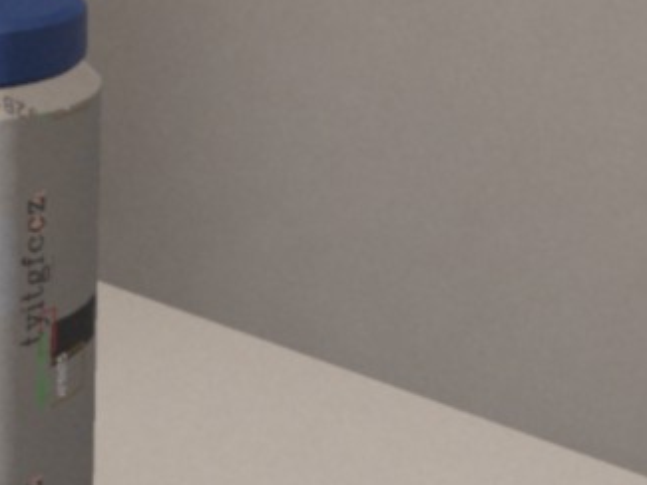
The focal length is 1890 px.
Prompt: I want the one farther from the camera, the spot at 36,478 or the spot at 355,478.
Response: Comparing the spot at 355,478 and the spot at 36,478, the more distant object is the spot at 355,478.

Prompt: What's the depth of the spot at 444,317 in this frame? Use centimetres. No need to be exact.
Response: The z-distance from the camera to the spot at 444,317 is 57cm.

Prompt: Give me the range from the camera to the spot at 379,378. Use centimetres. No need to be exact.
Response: The spot at 379,378 appears at a camera distance of 60cm.

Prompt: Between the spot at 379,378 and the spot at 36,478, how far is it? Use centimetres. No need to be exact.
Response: distance from the spot at 36,478 to the spot at 379,378 is roughly 18cm

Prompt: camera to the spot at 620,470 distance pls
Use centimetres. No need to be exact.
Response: The camera depth at the spot at 620,470 is 54cm.

